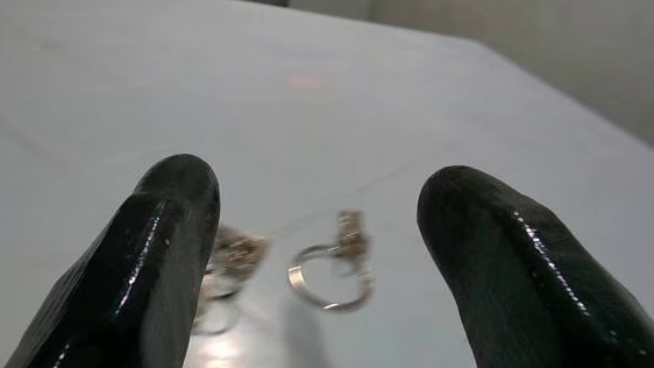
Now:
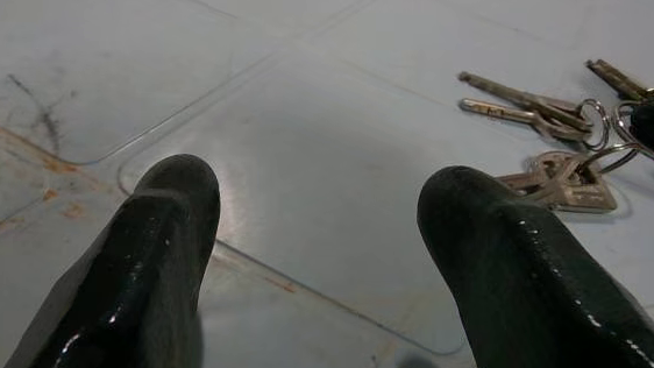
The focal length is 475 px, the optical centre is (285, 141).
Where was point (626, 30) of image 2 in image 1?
hidden
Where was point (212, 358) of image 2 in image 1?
out of view
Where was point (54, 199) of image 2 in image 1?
out of view
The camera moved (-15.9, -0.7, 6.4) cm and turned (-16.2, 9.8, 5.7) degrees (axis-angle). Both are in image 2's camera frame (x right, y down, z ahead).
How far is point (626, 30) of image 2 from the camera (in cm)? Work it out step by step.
Same point in image 1: hidden, so can't triangulate
Depth ≈ 30.3 cm
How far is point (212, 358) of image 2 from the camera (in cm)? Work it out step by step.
Same point in image 1: out of view, so can't triangulate
Depth ≈ 10.1 cm
